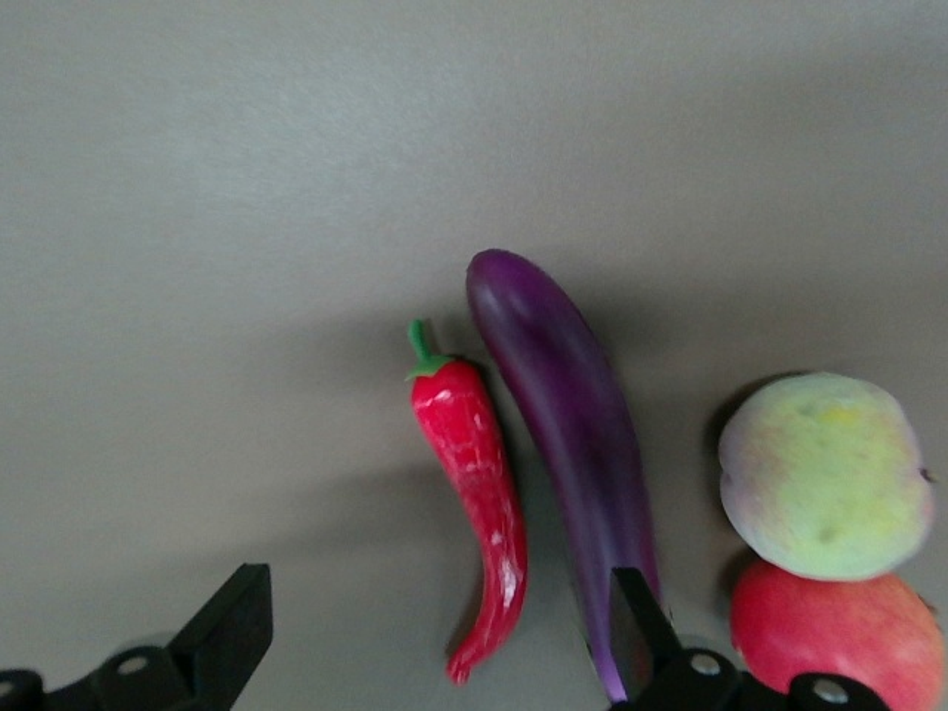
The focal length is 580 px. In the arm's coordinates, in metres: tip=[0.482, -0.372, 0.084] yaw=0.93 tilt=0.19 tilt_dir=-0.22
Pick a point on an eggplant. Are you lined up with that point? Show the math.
Eggplant: at (554, 369)
Where the gripper would land: (439, 464)
Error right in the image ≈ 0.043 m
Error up in the image ≈ 0.044 m
Image right, in the arm's axes = (cos(yaw), sin(yaw)) = (cos(0.93), sin(0.93)) = (0.598, 0.802)
Image up, in the arm's axes = (-sin(yaw), cos(yaw)) = (-0.802, 0.598)
Move = error right × image right + error up × image up = 0.043 × (0.598, 0.802) + 0.044 × (-0.802, 0.598) = (-0.010, 0.061) m
Target = tip + move = (0.482, -0.372) + (-0.010, 0.061) = (0.472, -0.311) m
Length of the move = √((-0.010)² + 0.061²) = 0.062 m
Lined up (within 0.02 m)? 0.062 ≥ 0.02, so no
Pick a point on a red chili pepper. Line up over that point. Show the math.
Red chili pepper: at (452, 406)
Where the gripper would land: (439, 464)
Error right in the image ≈ 0.005 m
Error up in the image ≈ 0.026 m
Image right, in the arm's axes = (cos(yaw), sin(yaw)) = (cos(0.93), sin(0.93)) = (0.598, 0.802)
Image up, in the arm's axes = (-sin(yaw), cos(yaw)) = (-0.802, 0.598)
Move = error right × image right + error up × image up = 0.005 × (0.598, 0.802) + 0.026 × (-0.802, 0.598) = (-0.018, 0.020) m
Target = tip + move = (0.482, -0.372) + (-0.018, 0.020) = (0.464, -0.352) m
Length of the move = √((-0.018)² + 0.020²) = 0.027 m
Lined up to begin with (within 0.02 m)? 0.027 ≥ 0.02, so no
